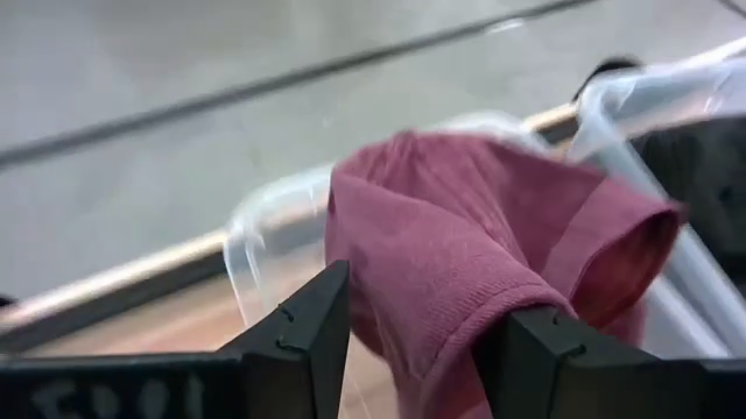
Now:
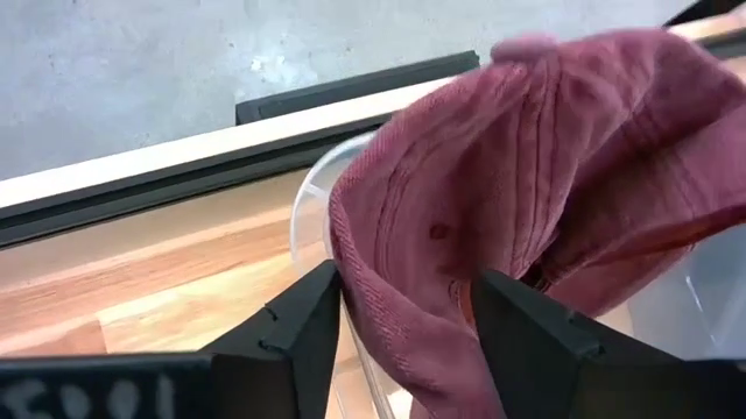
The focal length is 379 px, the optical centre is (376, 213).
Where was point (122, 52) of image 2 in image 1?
[151, 216]
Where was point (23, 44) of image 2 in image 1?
[72, 224]
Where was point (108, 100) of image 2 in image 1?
[137, 258]
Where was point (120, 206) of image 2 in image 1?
[131, 302]
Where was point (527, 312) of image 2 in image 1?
on the gripper
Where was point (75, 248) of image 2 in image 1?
[93, 342]
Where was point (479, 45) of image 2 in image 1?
hidden
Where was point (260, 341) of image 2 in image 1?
on the gripper
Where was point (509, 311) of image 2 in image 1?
on the gripper
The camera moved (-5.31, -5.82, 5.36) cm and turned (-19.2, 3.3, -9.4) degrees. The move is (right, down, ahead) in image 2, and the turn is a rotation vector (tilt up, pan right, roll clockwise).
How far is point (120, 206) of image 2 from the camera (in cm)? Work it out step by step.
Match in image 1: (131, 302)
Lens distortion: small
Without the rotation = (131, 302) rotated by (19.2, -3.3, 9.4) degrees = (99, 130)
Disparity in y = 130 - 206 = -76 px
Pixels from centre = 130 - 213 = -83 px
Depth = (focal length * move down - pixels from centre * move ahead) / disparity = (379 * (-5.82) - (-83) * 5.36) / (-76) = (-2205.78 - (-444.88)) / (-76) = -1760.9 / (-76) = 23.2 cm
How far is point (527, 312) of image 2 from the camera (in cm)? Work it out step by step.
Match in image 1: it moves with the camera, so can't triangulate
Depth: about 7.6 cm
